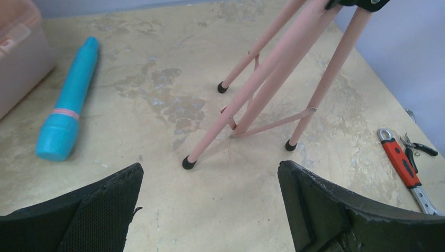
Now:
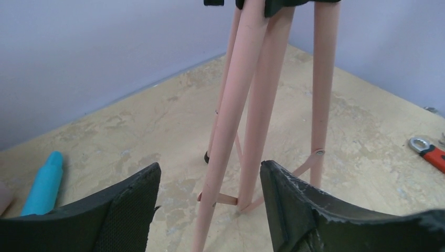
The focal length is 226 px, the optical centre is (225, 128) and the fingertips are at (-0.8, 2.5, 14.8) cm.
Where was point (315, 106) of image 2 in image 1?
[324, 76]
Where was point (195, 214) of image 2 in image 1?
[199, 127]
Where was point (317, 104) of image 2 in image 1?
[326, 74]
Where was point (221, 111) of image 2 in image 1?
[262, 63]
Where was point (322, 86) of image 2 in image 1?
[337, 62]
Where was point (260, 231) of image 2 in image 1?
[244, 154]
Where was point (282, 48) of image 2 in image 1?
[322, 29]
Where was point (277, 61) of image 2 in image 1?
[315, 37]
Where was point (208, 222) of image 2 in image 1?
[215, 136]
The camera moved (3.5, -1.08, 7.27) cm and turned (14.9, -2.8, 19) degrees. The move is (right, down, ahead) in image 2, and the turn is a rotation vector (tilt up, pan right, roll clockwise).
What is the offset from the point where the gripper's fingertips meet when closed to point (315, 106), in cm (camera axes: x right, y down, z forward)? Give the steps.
Match in image 1: (324, 76)
Lens distortion: small
With the camera's turn undone = (324, 76) rotated by (-14.9, 2.8, -19) degrees = (320, 104)
Disparity in x = 320 - 315 = 5 px, too small to triangulate
Depth by eye ~ 17.6 cm
Right of the camera = (x - centre x) * depth / focal length = (315 - 225) * 17.6 / 226 = 7.0 cm
Down from the camera = (y - centre y) * depth / focal length = (106 - 128) * 17.6 / 226 = -1.7 cm
From the fingertips = (right, down, depth) - fingertips = (7.0, -1.7, 17.6) - (-0.8, 2.5, 14.8) = (7.8, -4.2, 2.8) cm
Would closing now pinch that exact spot? no
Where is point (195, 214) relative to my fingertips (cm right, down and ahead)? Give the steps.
Match in image 1: (199, 127)
Lens distortion: small
With the camera's turn undone = (199, 127) rotated by (-14.9, 2.8, -19) degrees = (220, 193)
Disparity in x = 220 - 195 = 25 px
Pixels from centre = 220 - 225 = -5 px
Depth = (focal length * move right - pixels from centre * move ahead) / disparity = (226 * 3.5 - (-5) * 7.27) / 25 = (791 - (-36.35)) / 25 = 827.35 / 25 = 33.1 cm
Right of the camera ~ -4.5 cm
Down from the camera ~ 12.8 cm
From the fingertips = (right, down, depth) - fingertips = (-4.5, 12.8, 33.1) - (-0.8, 2.5, 14.8) = (-3.7, 10.3, 18.3) cm
Would closing now pinch that exact spot? no
